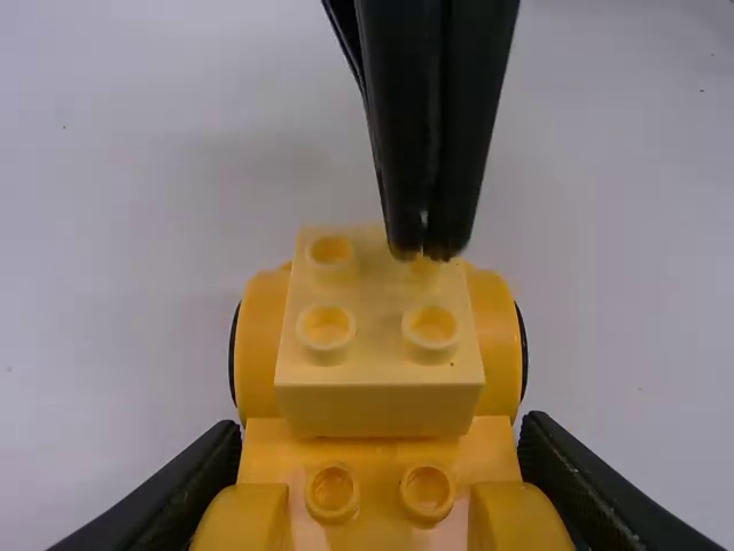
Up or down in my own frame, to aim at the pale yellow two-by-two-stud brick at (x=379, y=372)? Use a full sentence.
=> For the jaws to point directly at the pale yellow two-by-two-stud brick at (x=379, y=372), the camera frame direction is up.
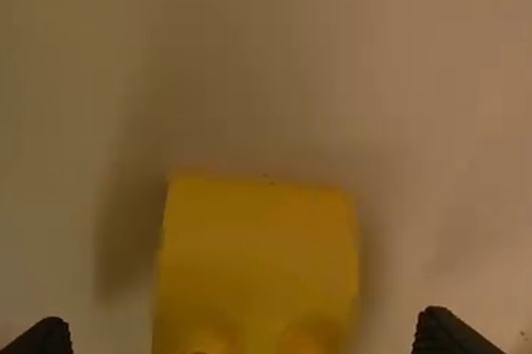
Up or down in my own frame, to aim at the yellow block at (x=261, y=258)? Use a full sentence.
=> For the jaws to point directly at the yellow block at (x=261, y=258), the camera frame direction is up.
